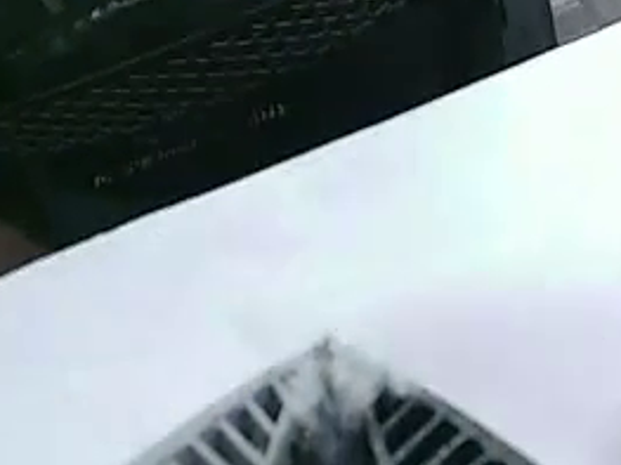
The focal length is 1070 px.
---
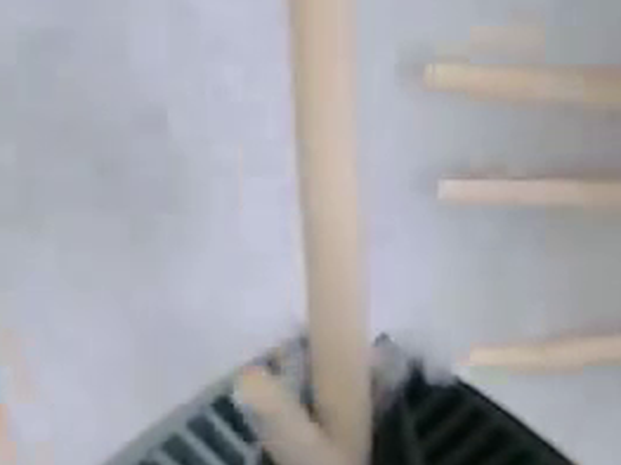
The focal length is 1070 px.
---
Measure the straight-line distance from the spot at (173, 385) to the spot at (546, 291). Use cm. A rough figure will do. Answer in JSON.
{"estimate_cm": 6}

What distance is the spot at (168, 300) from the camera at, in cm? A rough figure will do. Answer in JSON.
{"estimate_cm": 16}

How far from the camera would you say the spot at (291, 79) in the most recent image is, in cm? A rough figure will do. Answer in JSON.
{"estimate_cm": 14}

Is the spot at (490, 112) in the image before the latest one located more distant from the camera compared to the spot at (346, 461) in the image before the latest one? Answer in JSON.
{"estimate": true}

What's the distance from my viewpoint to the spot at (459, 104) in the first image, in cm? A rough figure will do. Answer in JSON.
{"estimate_cm": 51}

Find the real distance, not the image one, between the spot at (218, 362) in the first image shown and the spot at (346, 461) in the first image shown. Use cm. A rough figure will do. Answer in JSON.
{"estimate_cm": 36}

